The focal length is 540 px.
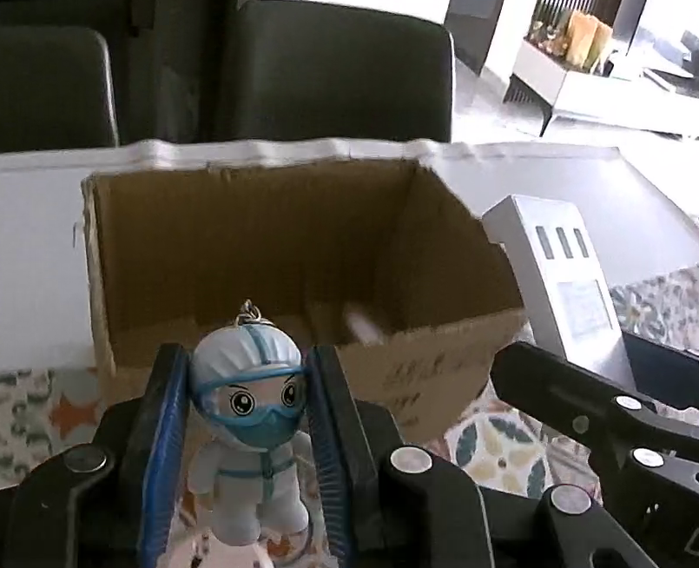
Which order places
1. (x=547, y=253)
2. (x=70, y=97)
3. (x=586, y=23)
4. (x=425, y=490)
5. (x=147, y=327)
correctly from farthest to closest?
1. (x=586, y=23)
2. (x=70, y=97)
3. (x=147, y=327)
4. (x=547, y=253)
5. (x=425, y=490)

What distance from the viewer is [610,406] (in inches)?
4.68

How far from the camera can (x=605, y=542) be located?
6.5cm

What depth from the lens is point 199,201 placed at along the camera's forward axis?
0.32 m

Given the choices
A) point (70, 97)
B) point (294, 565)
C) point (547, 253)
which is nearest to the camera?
point (547, 253)

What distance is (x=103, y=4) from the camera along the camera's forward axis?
2299 millimetres

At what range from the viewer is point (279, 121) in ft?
2.56

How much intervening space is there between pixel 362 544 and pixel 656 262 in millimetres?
716

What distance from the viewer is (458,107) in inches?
102.71

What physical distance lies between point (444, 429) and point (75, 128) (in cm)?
50.9

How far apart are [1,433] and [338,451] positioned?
0.32 metres

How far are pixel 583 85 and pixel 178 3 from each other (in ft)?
6.55

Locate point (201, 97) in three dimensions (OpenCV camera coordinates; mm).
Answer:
(-478, -612, 1628)

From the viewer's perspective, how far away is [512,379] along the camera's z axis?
0.15 meters

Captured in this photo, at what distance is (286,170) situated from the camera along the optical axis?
0.33m

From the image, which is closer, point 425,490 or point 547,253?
point 425,490

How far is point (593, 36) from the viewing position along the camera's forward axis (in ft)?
7.38

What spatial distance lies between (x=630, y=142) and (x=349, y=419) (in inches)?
129.65

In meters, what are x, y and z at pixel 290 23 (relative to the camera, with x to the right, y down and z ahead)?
(-0.077, -0.385, 0.723)

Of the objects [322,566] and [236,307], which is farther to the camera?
[236,307]

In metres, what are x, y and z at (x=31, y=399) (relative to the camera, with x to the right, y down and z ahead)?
(-0.221, 0.088, 0.325)

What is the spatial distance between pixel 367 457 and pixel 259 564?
232mm

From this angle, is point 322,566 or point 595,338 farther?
point 322,566
